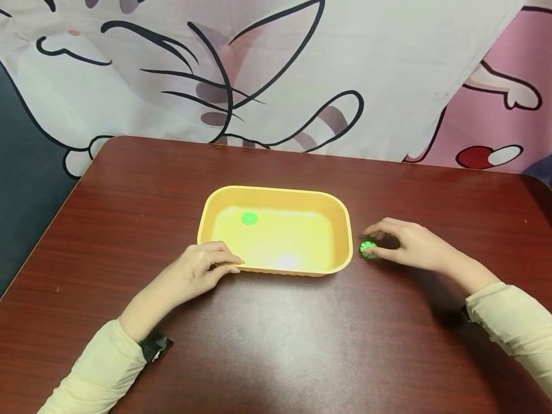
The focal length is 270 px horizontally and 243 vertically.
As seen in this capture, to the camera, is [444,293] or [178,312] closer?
[178,312]

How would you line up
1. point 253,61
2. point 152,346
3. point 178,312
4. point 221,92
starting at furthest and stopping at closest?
point 221,92, point 253,61, point 178,312, point 152,346

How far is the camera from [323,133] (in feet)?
1.91

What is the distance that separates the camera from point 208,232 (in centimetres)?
45.3

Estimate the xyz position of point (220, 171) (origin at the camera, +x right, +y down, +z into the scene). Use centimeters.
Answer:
(-12.3, -8.7, 58.6)

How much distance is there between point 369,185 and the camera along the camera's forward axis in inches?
23.47

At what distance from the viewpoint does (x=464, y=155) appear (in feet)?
2.03

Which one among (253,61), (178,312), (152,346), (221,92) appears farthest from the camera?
(221,92)

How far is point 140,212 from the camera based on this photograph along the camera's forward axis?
1.644 feet

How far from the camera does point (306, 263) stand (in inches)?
18.22

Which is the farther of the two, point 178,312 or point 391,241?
point 391,241

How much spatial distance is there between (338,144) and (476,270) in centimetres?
35.7

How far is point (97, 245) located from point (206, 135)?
0.34 metres

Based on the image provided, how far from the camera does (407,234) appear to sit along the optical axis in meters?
0.43

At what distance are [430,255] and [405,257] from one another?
0.03 meters

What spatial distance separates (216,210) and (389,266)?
1.063ft

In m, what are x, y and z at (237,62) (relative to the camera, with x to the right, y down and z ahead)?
(-0.067, -0.277, 0.460)

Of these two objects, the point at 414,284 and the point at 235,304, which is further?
the point at 414,284

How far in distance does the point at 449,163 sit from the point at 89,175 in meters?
0.80

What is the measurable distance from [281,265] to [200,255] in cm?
16.6

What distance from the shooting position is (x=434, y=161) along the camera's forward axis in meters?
0.64

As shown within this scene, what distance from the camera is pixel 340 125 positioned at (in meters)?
0.56

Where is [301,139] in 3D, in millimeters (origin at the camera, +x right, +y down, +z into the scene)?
(56, -166, 604)
